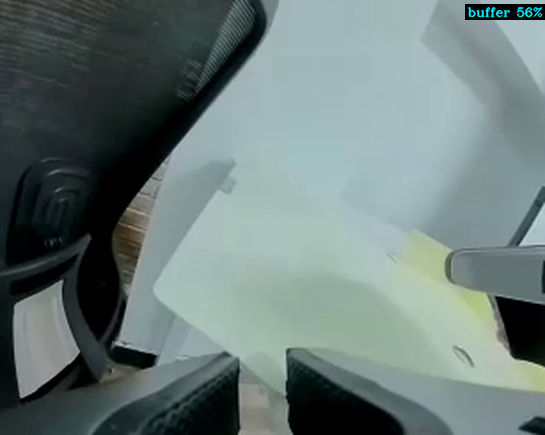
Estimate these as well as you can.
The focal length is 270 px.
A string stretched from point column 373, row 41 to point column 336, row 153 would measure 26.7 cm.
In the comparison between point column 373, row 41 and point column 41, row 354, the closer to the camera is point column 41, row 354.
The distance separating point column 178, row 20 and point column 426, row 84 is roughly 83.3 cm.
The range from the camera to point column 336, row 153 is 61.0 cm.
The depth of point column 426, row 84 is 74.6 cm.
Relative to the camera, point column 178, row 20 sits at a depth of 20.1 cm.
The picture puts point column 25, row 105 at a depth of 15.7 cm.
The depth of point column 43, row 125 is 18.9 cm.
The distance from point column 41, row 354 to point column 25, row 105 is 26.2 cm.
